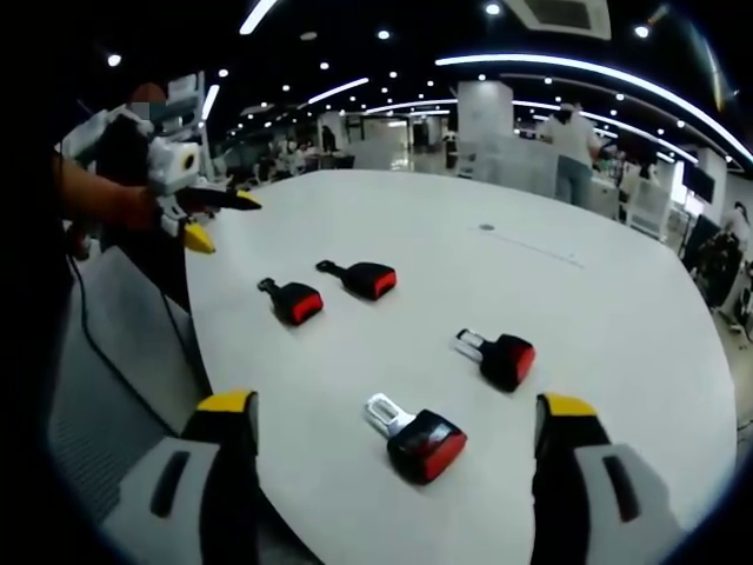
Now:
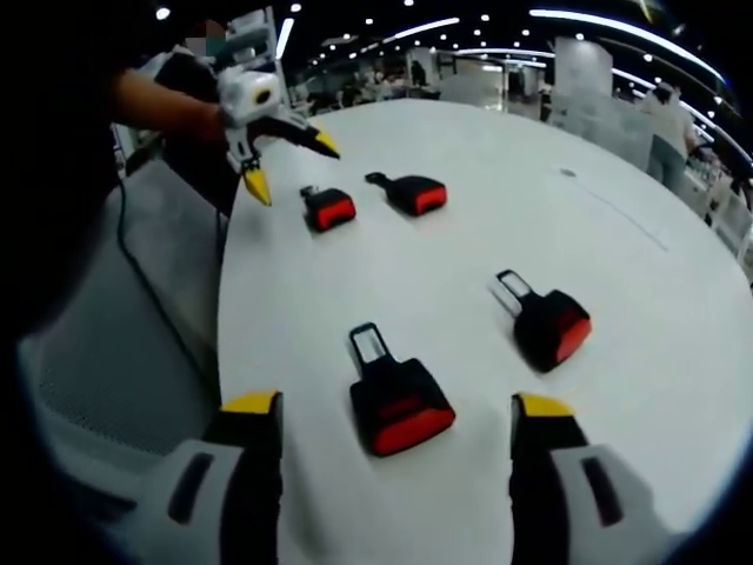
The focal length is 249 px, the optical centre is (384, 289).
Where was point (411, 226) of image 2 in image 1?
[371, 308]
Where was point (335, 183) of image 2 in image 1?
[292, 275]
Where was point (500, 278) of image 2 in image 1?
[459, 337]
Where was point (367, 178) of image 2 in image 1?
[318, 267]
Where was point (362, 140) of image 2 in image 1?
[297, 223]
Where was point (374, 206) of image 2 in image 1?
[334, 294]
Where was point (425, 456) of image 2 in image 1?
[454, 472]
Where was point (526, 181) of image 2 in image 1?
[454, 246]
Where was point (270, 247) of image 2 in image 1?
[249, 343]
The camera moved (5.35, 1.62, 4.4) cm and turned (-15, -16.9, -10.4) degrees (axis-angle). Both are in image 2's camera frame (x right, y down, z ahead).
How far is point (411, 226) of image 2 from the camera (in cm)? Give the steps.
Match in image 1: (371, 308)
Lens distortion: small
Without the rotation = (371, 308) rotated by (15, 16.9, 10.4) degrees = (449, 246)
Disparity in x = 449 - 411 = 38 px
Pixels from centre = 449 - 384 = 65 px
Depth = (focal length * move right - pixels from centre * move ahead) / disparity = (249 * 5.35 - 65 * 4.4) / 38 = (1332.15 - 286) / 38 = 1046.15 / 38 = 27.5 cm
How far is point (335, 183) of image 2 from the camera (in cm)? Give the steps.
Match in image 1: (292, 275)
Lens distortion: too large to triangulate
Estimated depth: about 37.8 cm
